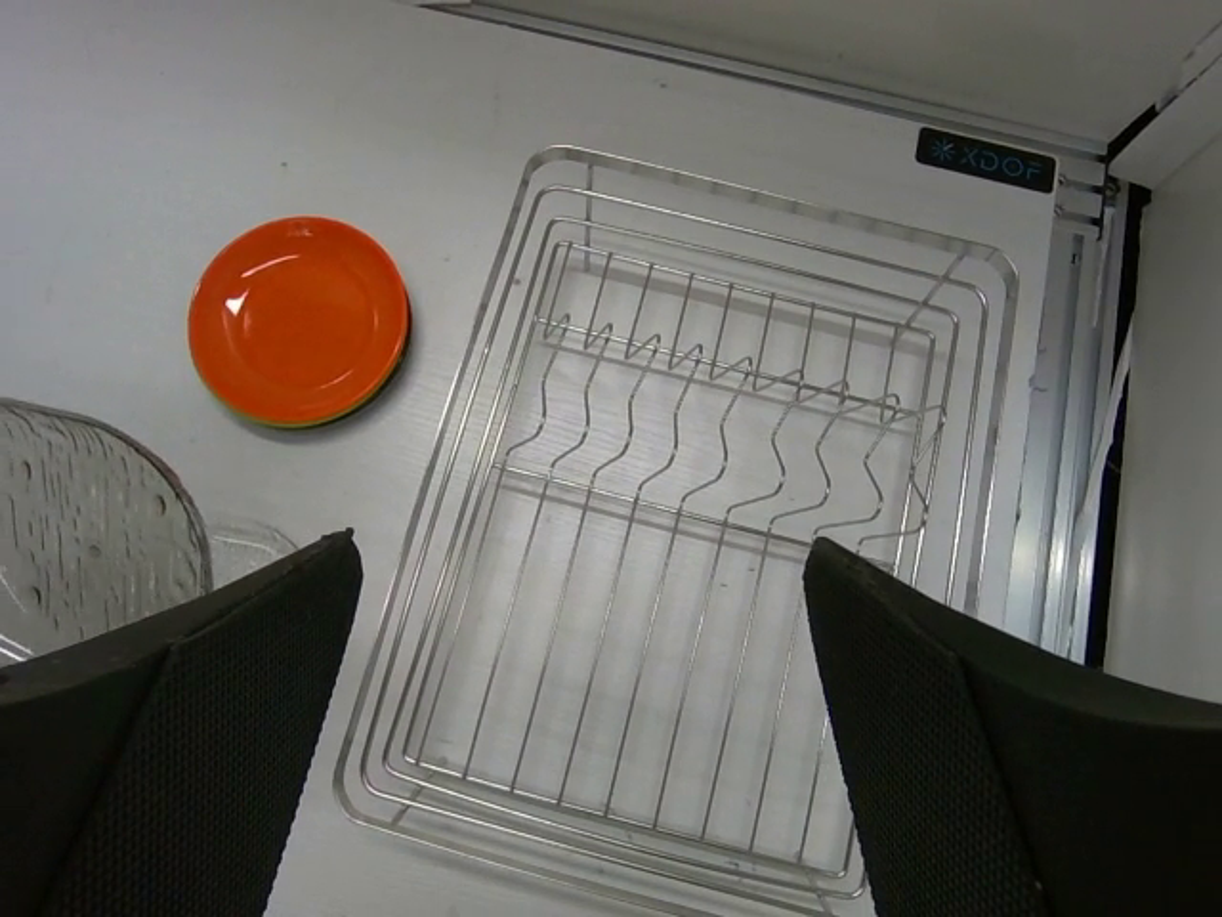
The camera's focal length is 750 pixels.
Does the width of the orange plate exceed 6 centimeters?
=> yes
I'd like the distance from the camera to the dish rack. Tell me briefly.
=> Around 54.3 centimeters.
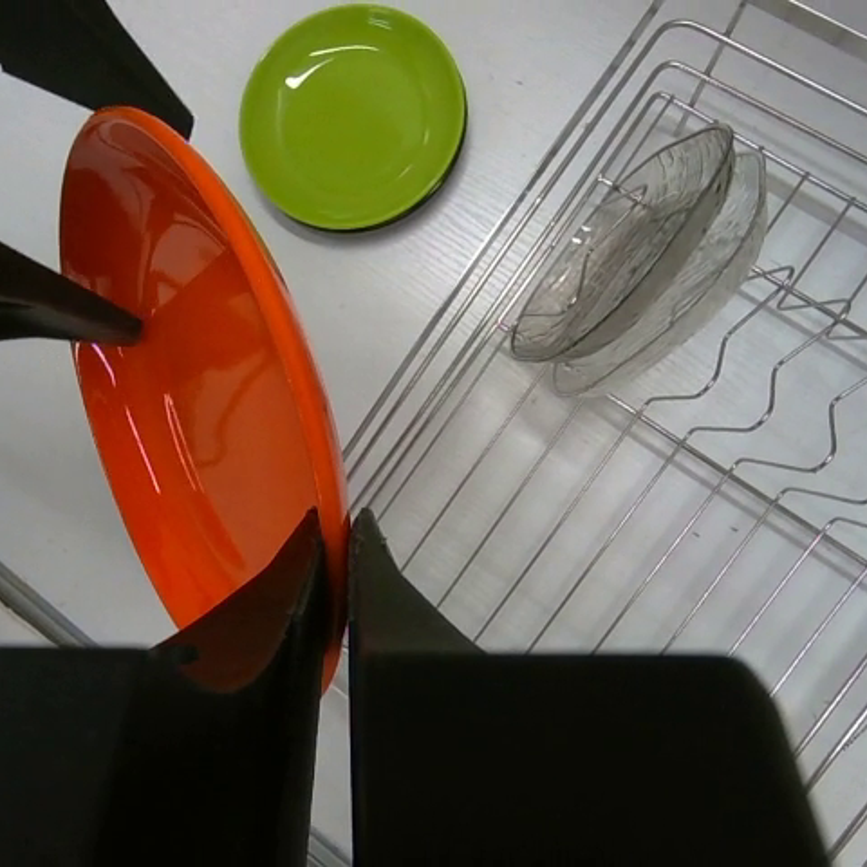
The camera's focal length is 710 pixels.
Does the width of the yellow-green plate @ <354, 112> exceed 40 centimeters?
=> no
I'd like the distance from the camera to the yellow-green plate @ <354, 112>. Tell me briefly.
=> Around 48.0 centimeters.
